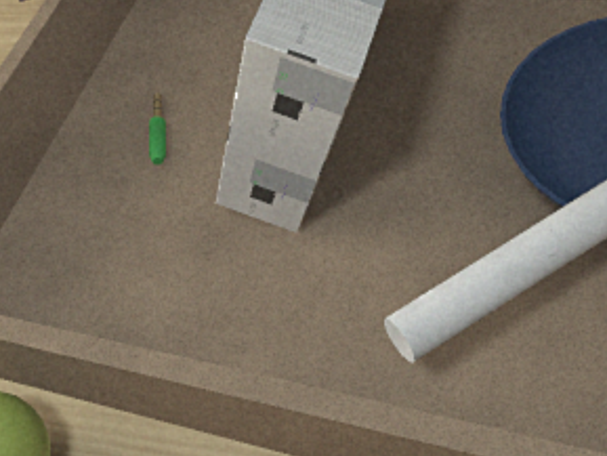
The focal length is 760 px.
Quick one: depth of the surface at <118, 80>?
24.5 inches
Work out how far the surface at <118, 80> is from the box located at <322, 15>.
11.3 inches
Please estimate how far the surface at <141, 19> lies from the surface at <566, 440>.
18.9 inches
which is deeper the surface at <164, 255> or the surface at <141, 19>
the surface at <141, 19>
How far does the surface at <162, 68> lie from the point of view of this shot?
24.5 inches
What's nearer the camera in this picture, the surface at <479, 209> or the box located at <322, 15>?
the box located at <322, 15>
I want the depth gap: how far behind the surface at <566, 440> is the surface at <160, 293>?
3.6 inches
Find the distance between the surface at <160, 293> and the surface at <162, 68>.
8.5 inches
